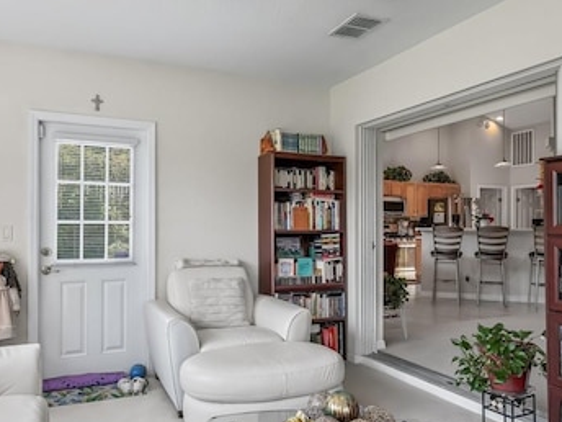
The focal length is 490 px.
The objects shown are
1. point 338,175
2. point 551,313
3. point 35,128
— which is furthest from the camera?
point 338,175

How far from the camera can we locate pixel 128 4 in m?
3.03

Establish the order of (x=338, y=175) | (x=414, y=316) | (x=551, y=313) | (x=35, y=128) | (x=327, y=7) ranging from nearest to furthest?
1. (x=551, y=313)
2. (x=327, y=7)
3. (x=35, y=128)
4. (x=338, y=175)
5. (x=414, y=316)

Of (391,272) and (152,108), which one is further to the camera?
(391,272)

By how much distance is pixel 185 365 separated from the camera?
2614 millimetres

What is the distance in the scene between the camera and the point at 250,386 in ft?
8.12

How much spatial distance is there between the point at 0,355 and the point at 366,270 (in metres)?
2.91

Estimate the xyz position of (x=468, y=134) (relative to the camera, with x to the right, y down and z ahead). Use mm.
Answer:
(3410, -1364, 8926)

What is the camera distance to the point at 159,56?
3.92 m

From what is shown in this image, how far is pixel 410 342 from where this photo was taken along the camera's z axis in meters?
4.63

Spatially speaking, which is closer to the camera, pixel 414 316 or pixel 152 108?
pixel 152 108

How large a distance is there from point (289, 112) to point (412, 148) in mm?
5158

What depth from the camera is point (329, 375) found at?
265cm

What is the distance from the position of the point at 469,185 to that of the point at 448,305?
9.20 ft

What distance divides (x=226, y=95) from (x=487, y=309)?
14.7ft

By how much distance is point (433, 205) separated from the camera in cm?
885

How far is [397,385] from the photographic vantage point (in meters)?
3.63

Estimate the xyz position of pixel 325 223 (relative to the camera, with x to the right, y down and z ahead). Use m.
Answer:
(0.40, 0.12, 4.31)

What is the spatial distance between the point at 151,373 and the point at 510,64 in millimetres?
3322

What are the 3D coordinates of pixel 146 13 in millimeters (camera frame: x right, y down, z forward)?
(-833, -1217, 3159)

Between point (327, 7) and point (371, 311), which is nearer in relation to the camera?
point (327, 7)

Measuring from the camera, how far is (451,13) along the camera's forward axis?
309cm

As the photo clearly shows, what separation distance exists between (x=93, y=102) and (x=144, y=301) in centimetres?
160
